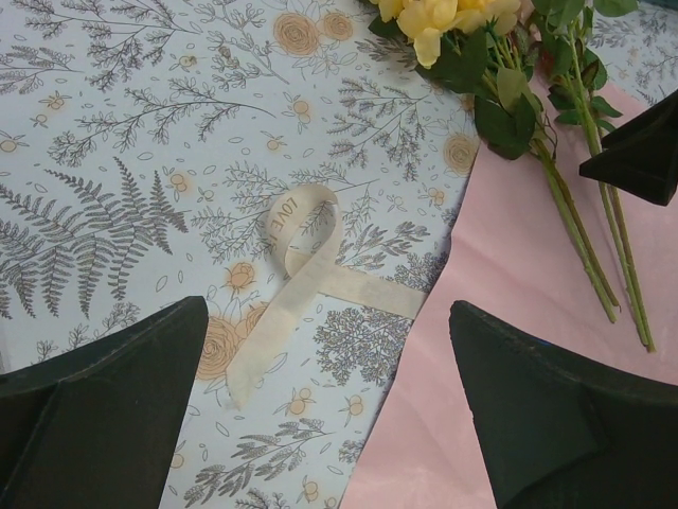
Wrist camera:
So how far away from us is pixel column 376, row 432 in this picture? 32.7 cm
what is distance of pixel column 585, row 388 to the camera 7.2 cm
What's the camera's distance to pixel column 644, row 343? 43.4 cm
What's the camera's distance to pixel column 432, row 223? 36.9 cm
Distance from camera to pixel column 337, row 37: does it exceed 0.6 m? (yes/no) No
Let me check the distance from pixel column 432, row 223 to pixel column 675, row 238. 32.5 cm
